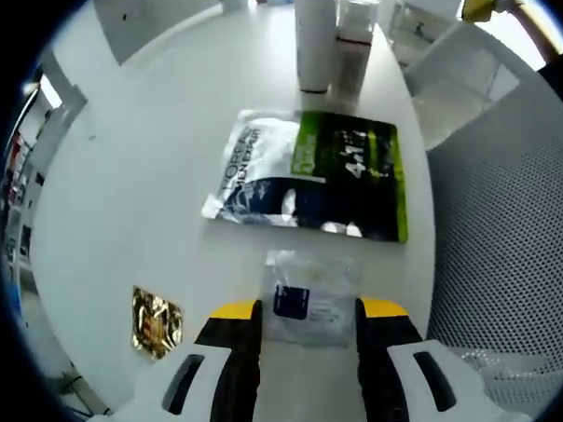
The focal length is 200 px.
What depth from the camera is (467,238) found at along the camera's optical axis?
107 millimetres

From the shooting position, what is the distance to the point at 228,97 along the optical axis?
0.203 meters

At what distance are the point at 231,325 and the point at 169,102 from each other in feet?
0.972

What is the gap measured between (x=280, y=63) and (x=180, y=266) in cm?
27.5

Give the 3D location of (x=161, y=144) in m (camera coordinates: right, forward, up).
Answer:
(-0.141, 0.190, 0.077)

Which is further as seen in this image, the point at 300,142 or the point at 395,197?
the point at 300,142

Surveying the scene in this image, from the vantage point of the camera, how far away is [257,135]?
17.0 centimetres

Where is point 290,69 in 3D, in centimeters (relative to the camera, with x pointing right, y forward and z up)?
(0.7, 21.4, 18.8)

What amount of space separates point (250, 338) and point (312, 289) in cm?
6.4

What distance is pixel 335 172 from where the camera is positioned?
14.8cm

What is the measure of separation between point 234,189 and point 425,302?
0.567 feet

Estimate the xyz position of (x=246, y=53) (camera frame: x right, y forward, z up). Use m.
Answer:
(-0.067, 0.251, 0.264)

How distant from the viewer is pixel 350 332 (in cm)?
10.9

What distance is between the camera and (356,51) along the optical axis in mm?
107

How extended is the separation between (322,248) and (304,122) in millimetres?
114

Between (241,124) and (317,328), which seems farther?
(241,124)

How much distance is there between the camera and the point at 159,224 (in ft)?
0.505

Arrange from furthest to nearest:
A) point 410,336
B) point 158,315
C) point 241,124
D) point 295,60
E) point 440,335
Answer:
1. point 295,60
2. point 241,124
3. point 158,315
4. point 440,335
5. point 410,336

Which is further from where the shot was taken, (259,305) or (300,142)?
(300,142)

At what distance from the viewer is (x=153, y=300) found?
0.130m

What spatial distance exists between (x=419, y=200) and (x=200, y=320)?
0.198 m

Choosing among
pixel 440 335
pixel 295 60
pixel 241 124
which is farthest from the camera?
pixel 295 60

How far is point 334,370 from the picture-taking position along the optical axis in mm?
100
